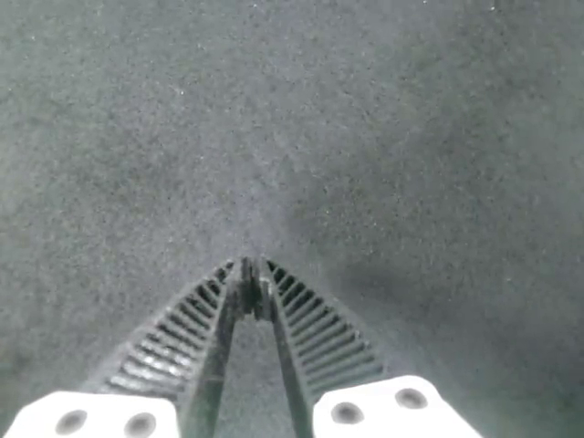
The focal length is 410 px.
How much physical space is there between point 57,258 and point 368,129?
13.5cm

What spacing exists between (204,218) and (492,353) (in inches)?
4.48

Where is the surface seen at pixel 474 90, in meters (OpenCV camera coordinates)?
(0.069, -0.045, 0.154)

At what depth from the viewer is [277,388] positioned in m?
0.151

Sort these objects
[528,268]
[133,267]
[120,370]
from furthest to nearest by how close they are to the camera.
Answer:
[133,267] > [528,268] > [120,370]

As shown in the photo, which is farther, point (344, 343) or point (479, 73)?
point (479, 73)

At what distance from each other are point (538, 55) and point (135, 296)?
0.580 ft

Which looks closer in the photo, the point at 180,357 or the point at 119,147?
the point at 180,357

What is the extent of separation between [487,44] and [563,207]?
6.5 cm

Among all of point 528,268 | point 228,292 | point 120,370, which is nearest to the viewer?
point 120,370

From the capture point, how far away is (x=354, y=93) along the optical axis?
0.160 metres

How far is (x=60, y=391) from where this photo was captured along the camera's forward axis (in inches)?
6.41

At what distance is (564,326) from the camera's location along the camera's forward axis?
0.139 meters

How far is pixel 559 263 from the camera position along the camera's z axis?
0.142 metres

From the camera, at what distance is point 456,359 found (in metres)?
0.143

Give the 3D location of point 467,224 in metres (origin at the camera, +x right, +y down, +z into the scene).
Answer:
(0.064, 0.004, 0.148)

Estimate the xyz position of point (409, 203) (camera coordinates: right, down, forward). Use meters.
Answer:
(0.045, -0.004, 0.152)

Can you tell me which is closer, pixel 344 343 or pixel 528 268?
pixel 344 343

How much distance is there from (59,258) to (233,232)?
0.242ft

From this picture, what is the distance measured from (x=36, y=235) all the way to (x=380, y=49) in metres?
0.159

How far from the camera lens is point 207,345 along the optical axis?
8.9cm

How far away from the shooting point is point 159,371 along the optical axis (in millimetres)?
82

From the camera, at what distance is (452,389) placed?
0.466 feet
